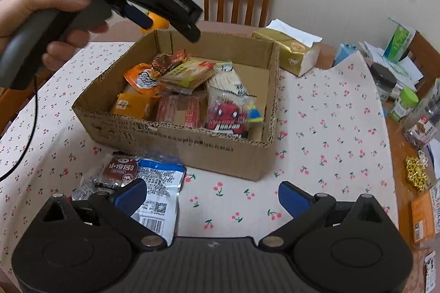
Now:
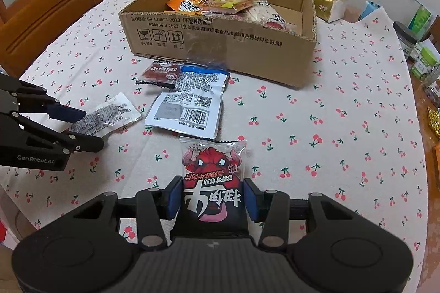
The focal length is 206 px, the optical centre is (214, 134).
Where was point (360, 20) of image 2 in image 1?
[334, 66]
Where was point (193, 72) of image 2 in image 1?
[150, 169]
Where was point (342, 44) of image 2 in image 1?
[313, 105]
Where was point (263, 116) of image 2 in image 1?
[218, 218]
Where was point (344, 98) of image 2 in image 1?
[309, 180]
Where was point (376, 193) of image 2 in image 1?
hidden
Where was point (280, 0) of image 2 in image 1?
[246, 60]
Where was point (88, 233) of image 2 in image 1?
on the gripper
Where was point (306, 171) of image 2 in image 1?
hidden
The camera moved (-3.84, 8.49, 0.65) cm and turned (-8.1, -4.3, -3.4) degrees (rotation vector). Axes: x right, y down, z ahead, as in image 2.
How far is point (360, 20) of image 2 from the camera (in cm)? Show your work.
Match in image 1: (334, 66)
Lens distortion: too large to triangulate
Estimated depth ≈ 34.7 cm
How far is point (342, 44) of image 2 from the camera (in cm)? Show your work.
Match in image 1: (313, 105)
Lens distortion: too large to triangulate
Estimated depth ≈ 31.1 cm
